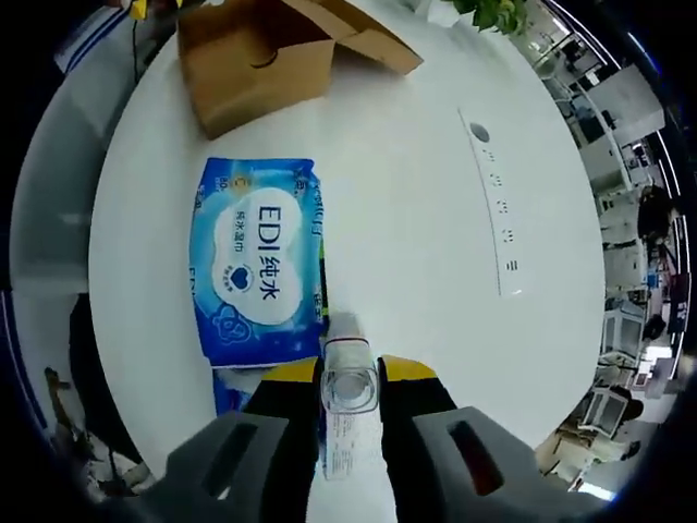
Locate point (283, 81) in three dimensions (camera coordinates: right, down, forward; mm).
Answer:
(-69, -185, 181)

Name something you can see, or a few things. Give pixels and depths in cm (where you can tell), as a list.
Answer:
- clear small bottle [350,381]
- shoe box [260,56]
- table [436,241]: 24.4 cm

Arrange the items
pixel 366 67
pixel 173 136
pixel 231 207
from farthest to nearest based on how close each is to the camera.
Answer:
pixel 366 67
pixel 173 136
pixel 231 207

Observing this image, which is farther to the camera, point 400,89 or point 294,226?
point 400,89

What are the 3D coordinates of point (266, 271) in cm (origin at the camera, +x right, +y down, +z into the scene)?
(-6.4, 1.1, 17.0)

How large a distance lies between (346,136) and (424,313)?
0.215 meters

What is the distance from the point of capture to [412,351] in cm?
22.7

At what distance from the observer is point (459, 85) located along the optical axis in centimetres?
29.4

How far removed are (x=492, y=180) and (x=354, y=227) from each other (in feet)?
0.739

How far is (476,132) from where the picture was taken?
282mm

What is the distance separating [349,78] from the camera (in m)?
0.250

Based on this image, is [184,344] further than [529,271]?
No

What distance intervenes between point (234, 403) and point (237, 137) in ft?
0.887

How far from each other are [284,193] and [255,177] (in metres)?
0.031

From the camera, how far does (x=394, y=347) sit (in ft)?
0.734

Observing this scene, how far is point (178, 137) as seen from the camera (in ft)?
0.654

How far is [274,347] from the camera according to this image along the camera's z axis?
0.538 feet

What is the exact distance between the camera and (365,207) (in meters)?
0.233
